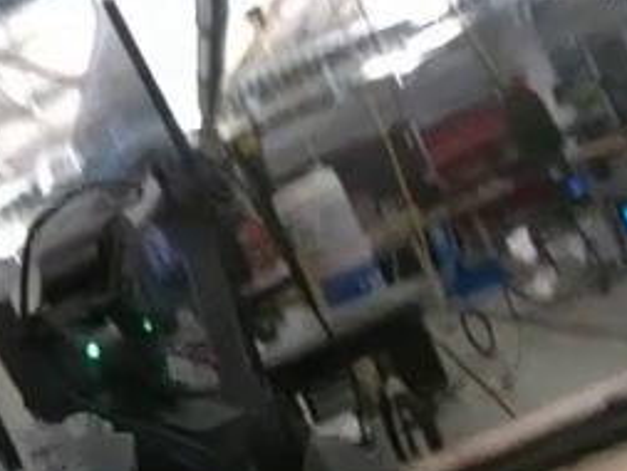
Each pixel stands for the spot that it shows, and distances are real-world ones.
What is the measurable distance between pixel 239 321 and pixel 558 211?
4.461 meters

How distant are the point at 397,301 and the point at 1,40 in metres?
3.537

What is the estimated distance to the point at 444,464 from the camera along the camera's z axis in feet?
2.813

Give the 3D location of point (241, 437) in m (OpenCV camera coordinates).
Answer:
(-0.053, 0.149, 0.589)

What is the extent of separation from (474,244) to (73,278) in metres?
4.652

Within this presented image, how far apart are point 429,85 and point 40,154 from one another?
2.319 metres

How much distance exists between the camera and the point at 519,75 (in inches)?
196.55

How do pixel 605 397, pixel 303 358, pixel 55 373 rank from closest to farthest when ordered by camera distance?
pixel 55 373
pixel 605 397
pixel 303 358

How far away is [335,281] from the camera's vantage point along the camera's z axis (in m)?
1.225

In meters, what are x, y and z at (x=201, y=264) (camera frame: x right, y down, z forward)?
(-0.110, 0.028, 0.790)

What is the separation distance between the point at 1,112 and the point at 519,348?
316.1 cm

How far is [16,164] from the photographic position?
4542 mm

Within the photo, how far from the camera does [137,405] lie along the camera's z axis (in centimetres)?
57.1

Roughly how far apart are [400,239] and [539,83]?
3.739 ft

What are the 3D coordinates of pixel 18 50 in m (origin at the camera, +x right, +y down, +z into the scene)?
(-1.604, -1.019, 4.289)

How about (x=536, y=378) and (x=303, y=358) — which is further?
(x=536, y=378)

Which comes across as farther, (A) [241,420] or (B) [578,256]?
(B) [578,256]

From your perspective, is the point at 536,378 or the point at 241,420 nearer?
the point at 241,420

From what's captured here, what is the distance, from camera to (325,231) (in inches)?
48.08

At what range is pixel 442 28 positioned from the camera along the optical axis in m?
5.038

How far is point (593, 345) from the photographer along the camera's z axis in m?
4.080

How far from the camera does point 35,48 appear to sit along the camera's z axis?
4.348 m

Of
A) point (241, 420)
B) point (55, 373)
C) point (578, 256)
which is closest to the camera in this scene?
point (55, 373)
